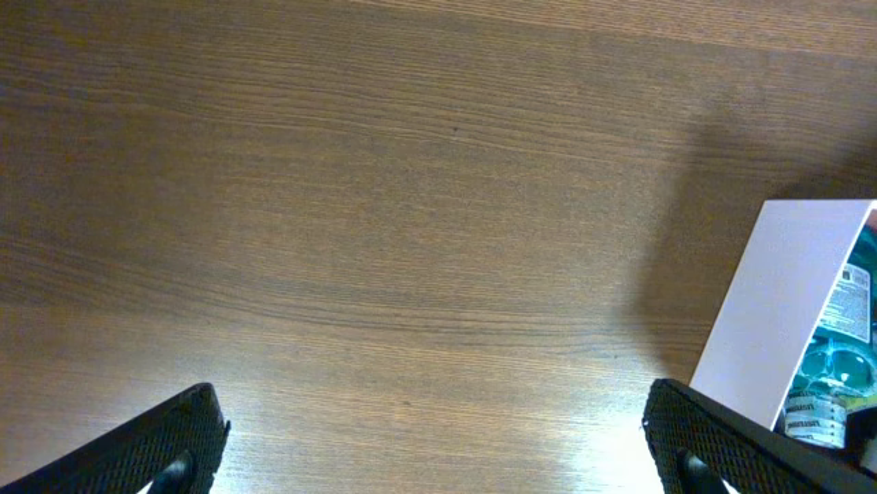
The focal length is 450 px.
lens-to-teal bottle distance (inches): 12.2
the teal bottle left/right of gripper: right
